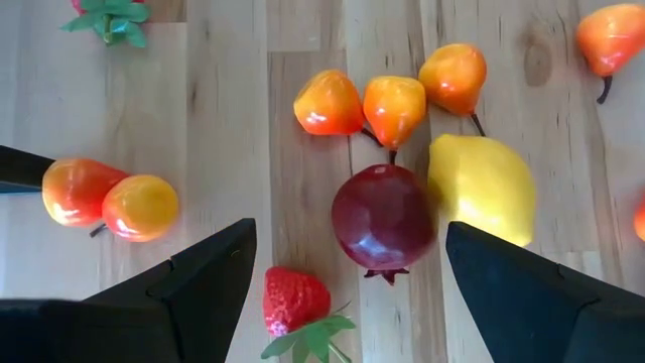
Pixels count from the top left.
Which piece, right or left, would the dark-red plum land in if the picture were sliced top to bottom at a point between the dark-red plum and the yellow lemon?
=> left
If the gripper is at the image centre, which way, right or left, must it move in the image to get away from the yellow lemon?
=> left
